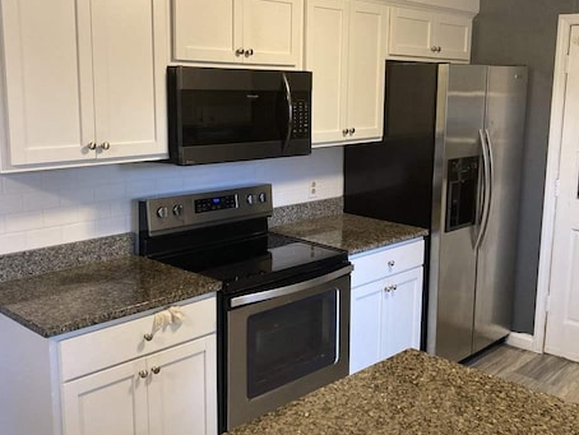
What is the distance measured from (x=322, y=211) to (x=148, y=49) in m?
1.59

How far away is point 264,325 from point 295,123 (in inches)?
36.1

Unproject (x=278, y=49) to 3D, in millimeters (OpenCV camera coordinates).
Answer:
(-48, -752, 2856)

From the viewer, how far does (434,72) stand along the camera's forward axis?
128 inches

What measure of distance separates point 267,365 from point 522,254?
2.03m

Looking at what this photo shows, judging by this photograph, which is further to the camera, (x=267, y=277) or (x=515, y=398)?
(x=267, y=277)

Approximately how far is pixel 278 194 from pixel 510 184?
143cm

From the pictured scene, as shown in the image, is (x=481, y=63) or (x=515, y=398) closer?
(x=515, y=398)

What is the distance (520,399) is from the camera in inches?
61.1

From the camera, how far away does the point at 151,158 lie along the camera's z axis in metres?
2.56

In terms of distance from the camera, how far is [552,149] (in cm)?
376

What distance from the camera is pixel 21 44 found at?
212 centimetres

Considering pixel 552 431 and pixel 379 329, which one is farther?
pixel 379 329

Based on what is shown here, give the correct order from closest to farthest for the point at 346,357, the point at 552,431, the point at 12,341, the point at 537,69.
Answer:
the point at 552,431 < the point at 12,341 < the point at 346,357 < the point at 537,69

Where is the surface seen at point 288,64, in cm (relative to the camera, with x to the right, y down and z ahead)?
(0, -70, 291)

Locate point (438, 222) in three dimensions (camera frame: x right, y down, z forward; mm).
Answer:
(792, 27, 3411)

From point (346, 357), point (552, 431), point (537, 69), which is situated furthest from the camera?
point (537, 69)

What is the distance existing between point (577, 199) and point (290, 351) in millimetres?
2028

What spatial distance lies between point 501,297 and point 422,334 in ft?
2.31

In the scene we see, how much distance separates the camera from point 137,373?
231 cm

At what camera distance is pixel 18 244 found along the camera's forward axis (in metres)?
2.55

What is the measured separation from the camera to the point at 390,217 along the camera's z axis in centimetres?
361

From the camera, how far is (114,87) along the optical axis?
7.76 feet
